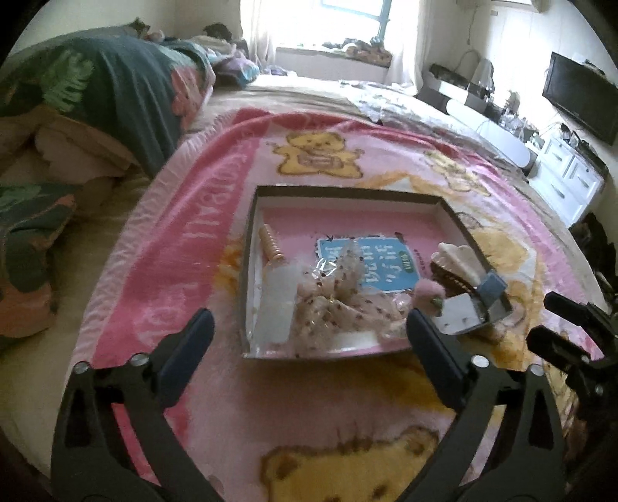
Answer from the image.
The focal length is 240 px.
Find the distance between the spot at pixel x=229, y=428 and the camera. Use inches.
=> About 5.6 in.
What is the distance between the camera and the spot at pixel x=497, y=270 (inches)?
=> Roughly 11.8 in from the viewpoint.
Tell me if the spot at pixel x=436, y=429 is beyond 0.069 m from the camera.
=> Yes.
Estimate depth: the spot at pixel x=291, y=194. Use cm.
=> The camera is 32.3 cm from the spot at pixel x=291, y=194.
